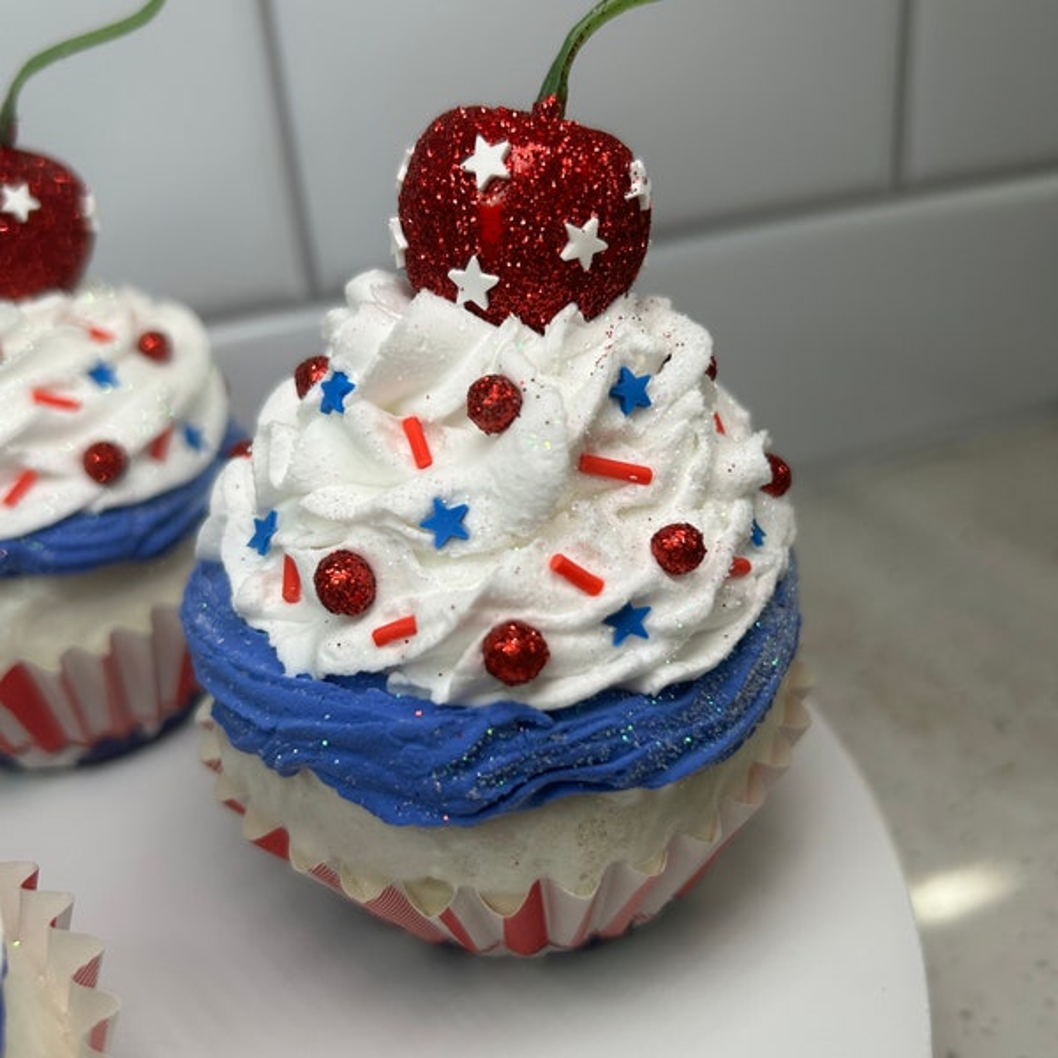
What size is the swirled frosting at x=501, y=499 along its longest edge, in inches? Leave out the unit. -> 2.8
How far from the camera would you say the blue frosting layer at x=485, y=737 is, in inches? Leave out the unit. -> 9.7
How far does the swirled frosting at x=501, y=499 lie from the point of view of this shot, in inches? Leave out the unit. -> 9.9
